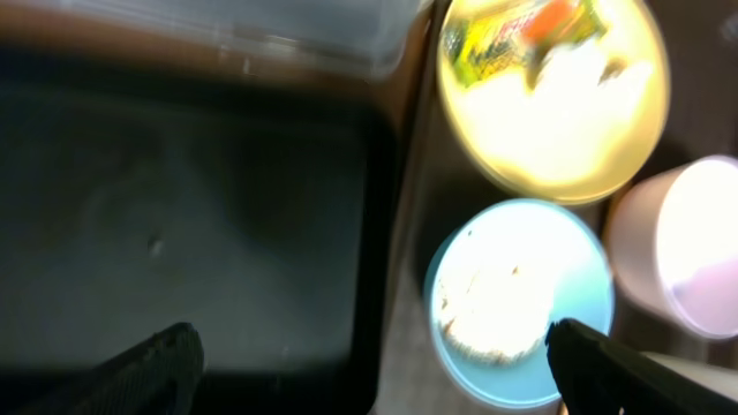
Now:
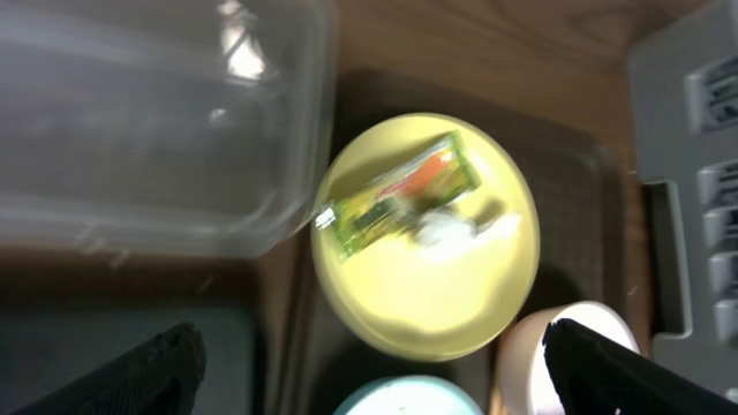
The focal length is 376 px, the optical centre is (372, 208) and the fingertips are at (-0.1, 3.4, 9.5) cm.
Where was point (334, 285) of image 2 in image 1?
[455, 117]
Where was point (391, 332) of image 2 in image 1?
[506, 171]
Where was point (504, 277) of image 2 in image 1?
[626, 136]
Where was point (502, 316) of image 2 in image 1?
[621, 172]
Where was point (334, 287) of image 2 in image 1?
[455, 119]
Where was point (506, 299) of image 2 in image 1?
[626, 159]
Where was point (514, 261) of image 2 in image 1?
[639, 120]
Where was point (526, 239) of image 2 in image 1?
[654, 97]
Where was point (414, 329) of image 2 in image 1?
[528, 173]
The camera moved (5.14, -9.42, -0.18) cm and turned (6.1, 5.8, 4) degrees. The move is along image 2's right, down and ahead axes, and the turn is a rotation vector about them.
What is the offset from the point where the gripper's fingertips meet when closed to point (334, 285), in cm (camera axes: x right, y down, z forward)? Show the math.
Match in image 1: (455, 117)
Lens distortion: small
With the camera's turn undone = (455, 117) rotated by (-6.1, -5.8, -4) degrees = (410, 156)
Shift in y = 156 - 285 = -129 px
Pixels from centre = 156 - 208 = -52 px
Depth = (focal length × move down - pixels from centre × move ahead) / shift = (376 × (-9.42) - (-52) × (-0.18)) / (-129) = (-3541.92 - 9.36) / (-129) = -3551.28 / (-129) = 27.5 cm
Right of the camera = (x - centre x) × depth / focal length = (334 - 372) × 27.5 / 376 = -2.8 cm
Down from the camera = (y - centre y) × depth / focal length = (285 - 208) × 27.5 / 376 = 5.6 cm
Offset = (right, down, depth) - fingertips = (-2.8, 5.6, 27.5) - (-0.1, 3.4, 9.5) = (-2.7, 2.2, 18.0) cm
Between the fingers? no
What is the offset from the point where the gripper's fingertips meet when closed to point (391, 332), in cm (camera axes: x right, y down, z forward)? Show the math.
Match in image 1: (506, 171)
Lens distortion: small
With the camera's turn undone = (506, 171) rotated by (-6.1, -5.8, -4) degrees = (462, 204)
Shift in y = 204 - 332 = -128 px
Pixels from centre = 204 - 208 = -4 px
Depth = (focal length × move down - pixels from centre × move ahead) / shift = (376 × (-9.42) - (-4) × (-0.18)) / (-128) = (-3541.92 - 0.72) / (-128) = -3542.64 / (-128) = 27.7 cm
Right of the camera = (x - centre x) × depth / focal length = (391 - 372) × 27.7 / 376 = 1.4 cm
Down from the camera = (y - centre y) × depth / focal length = (332 - 208) × 27.7 / 376 = 9.1 cm
Offset = (right, down, depth) - fingertips = (1.4, 9.1, 27.7) - (-0.1, 3.4, 9.5) = (1.5, 5.7, 18.2) cm
Between the fingers? no
